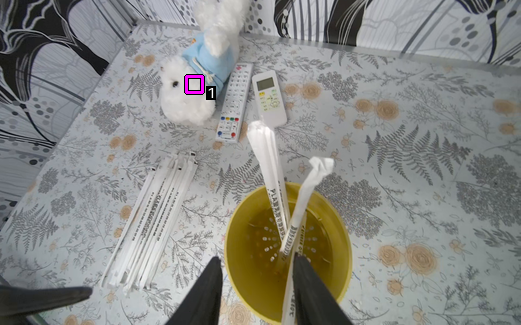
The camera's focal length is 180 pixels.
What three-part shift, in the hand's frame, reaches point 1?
left: 4.8 in, up: 2.3 in and forward: 11.9 in

